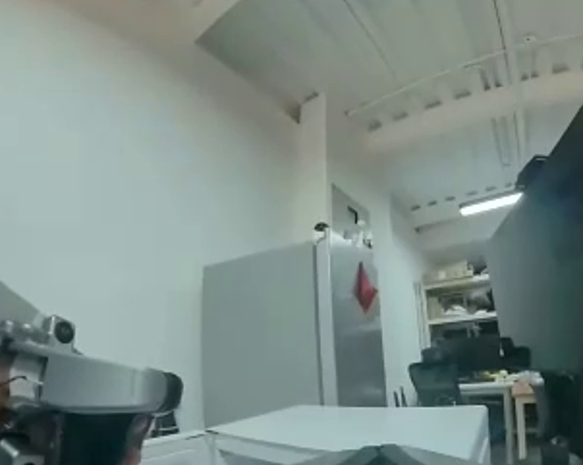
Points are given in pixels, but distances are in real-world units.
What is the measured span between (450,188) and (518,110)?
150.6cm

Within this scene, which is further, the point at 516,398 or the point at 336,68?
the point at 336,68

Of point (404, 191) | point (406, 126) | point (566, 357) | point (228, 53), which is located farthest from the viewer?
point (404, 191)

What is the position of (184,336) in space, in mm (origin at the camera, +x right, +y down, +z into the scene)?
(-441, 390, 1135)

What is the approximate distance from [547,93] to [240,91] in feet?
6.505

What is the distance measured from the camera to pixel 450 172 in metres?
2.805

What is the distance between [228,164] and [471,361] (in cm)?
262.2

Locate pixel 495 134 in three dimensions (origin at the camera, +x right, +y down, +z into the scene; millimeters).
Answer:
(1698, -973, 2171)

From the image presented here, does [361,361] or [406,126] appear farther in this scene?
[406,126]

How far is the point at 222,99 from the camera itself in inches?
66.81

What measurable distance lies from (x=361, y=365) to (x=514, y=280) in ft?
2.669

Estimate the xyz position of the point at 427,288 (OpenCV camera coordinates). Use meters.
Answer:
(1.490, 0.587, 2.938)

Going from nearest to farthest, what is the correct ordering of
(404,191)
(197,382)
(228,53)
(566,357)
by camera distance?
(566,357) → (197,382) → (228,53) → (404,191)

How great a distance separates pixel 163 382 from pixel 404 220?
3486 millimetres

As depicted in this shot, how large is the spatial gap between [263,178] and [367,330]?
1.115m

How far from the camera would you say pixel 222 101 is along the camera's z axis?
168.9cm

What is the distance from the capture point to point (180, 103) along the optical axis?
57.93 inches

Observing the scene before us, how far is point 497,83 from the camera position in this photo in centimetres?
174.8

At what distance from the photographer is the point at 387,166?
9.416 feet

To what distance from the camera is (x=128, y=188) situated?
3.854ft

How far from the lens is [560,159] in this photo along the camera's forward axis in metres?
0.635

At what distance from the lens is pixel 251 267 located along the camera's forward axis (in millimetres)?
1033

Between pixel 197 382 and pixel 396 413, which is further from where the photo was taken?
pixel 197 382
